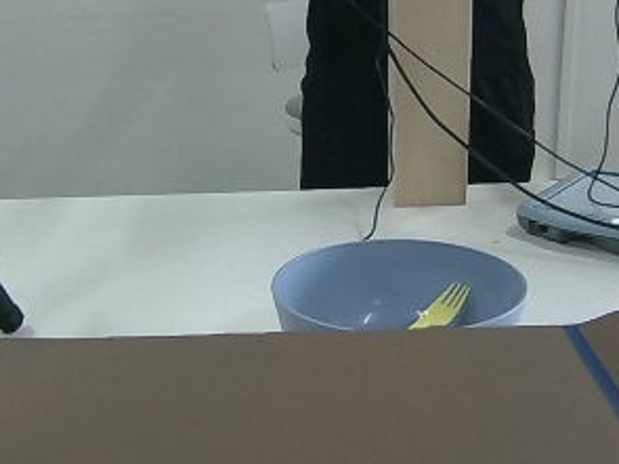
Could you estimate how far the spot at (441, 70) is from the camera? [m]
1.190 meters.
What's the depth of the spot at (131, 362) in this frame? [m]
0.624 meters.
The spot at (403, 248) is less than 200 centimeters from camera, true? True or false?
True.
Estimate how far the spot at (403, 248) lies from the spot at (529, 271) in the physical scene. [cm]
23.9 centimeters.
